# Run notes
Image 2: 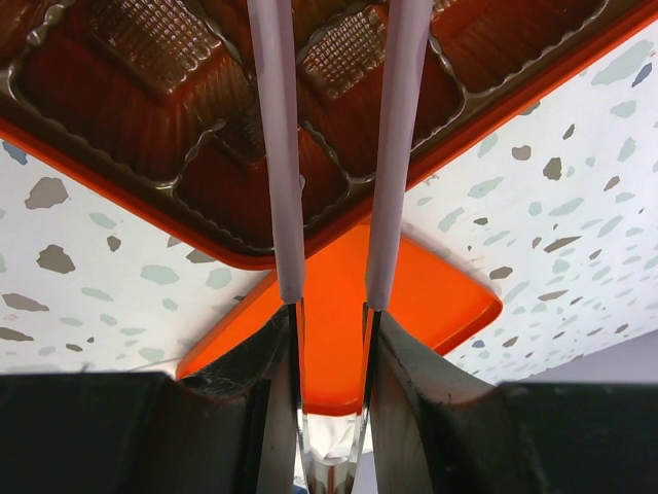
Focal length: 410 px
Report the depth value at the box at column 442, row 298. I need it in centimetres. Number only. 29.6
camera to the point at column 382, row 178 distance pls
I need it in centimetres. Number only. 7.9
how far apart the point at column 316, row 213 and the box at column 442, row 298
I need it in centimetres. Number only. 18.3
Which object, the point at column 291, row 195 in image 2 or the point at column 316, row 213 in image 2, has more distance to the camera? point at column 316, row 213 in image 2
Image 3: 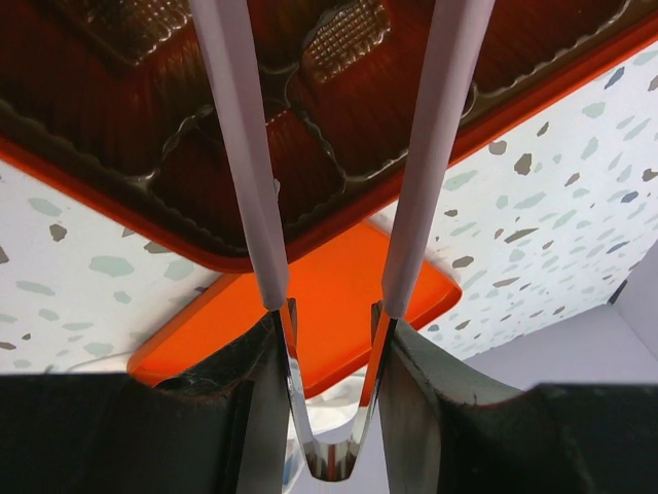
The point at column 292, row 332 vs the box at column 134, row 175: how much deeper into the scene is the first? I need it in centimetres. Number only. 2.1
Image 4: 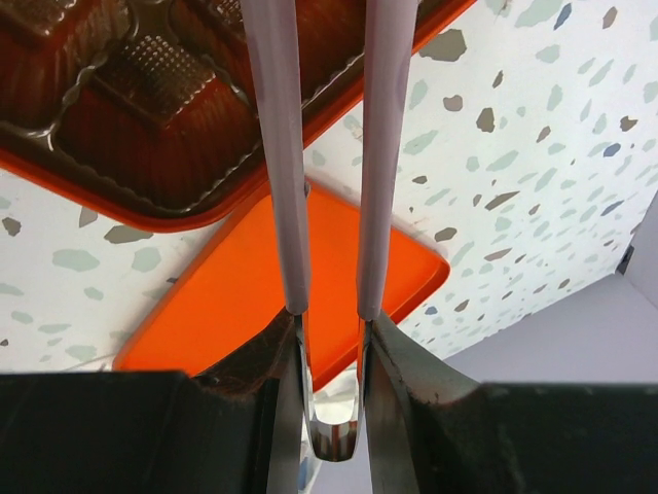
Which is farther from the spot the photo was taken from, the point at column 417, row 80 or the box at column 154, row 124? point at column 417, row 80
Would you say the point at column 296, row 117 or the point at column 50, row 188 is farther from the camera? point at column 50, row 188
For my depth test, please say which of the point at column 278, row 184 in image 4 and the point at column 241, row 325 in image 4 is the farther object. point at column 241, row 325 in image 4
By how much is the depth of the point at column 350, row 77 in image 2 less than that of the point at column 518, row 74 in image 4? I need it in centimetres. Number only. 5.2
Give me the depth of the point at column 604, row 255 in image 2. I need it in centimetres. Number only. 30.9
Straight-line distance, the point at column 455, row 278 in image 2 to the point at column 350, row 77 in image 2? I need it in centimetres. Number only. 17.0
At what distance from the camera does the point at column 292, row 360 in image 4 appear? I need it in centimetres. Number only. 9.5
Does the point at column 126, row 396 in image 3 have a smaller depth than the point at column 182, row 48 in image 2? yes
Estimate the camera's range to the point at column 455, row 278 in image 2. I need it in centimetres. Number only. 28.0
